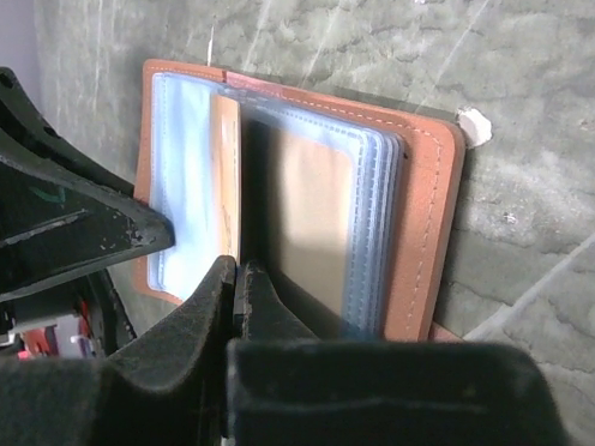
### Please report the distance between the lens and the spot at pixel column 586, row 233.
approx. 8.2 cm

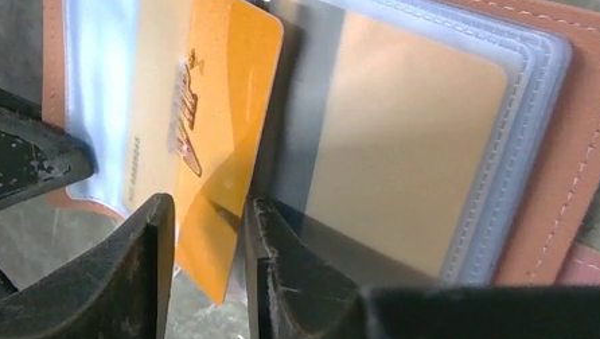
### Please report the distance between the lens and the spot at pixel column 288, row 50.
approx. 13.6 cm

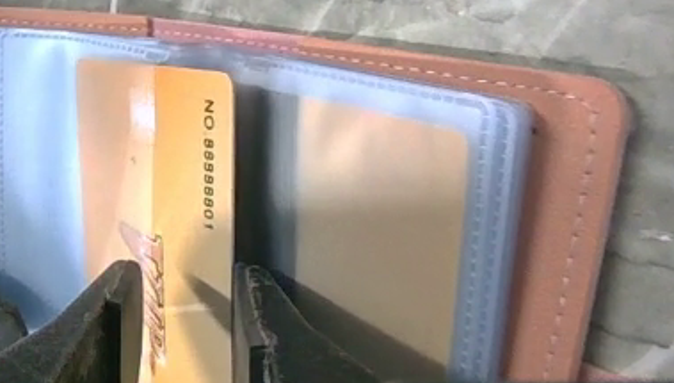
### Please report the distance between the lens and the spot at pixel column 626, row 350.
approx. 11.5 cm

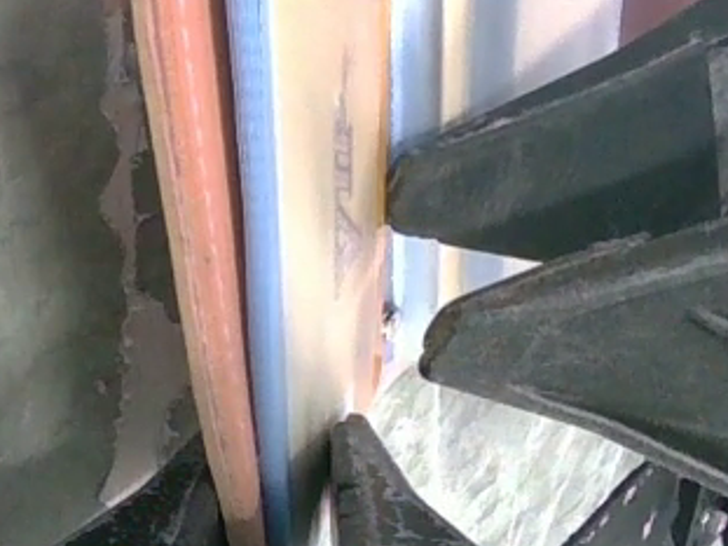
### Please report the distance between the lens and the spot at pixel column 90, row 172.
approx. 12.5 cm

